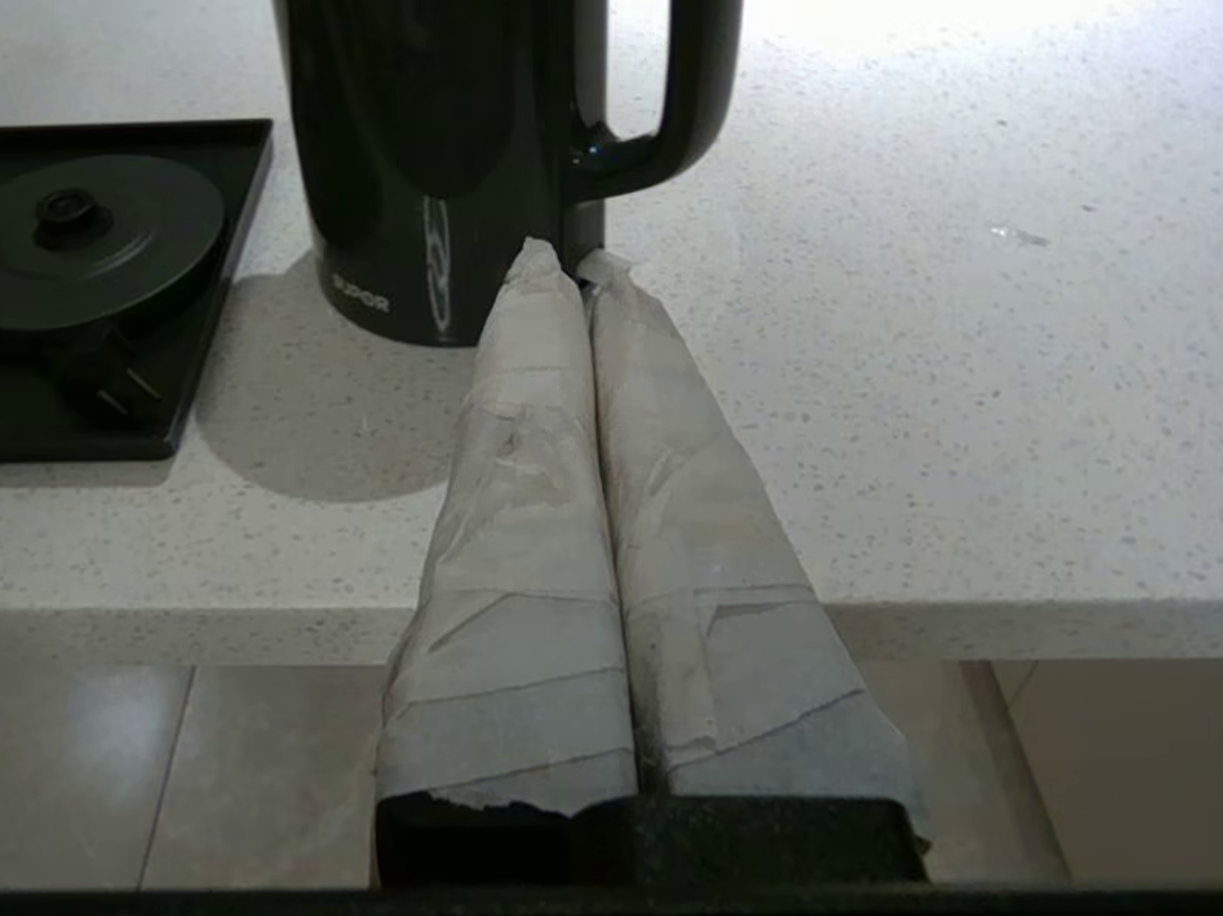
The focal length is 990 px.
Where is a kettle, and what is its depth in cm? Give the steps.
Location: (435, 53)
Endpoints: (287, 84), (733, 84)
Size in the image = 733 − 287 = 446 px
True size ≈ 16.5 cm
Distance from the camera = focal length × true size / size in the image = 990 × 16.5 / 446 = 36.6 cm
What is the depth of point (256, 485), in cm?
38.5
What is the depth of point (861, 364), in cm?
41.7
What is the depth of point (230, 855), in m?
1.145
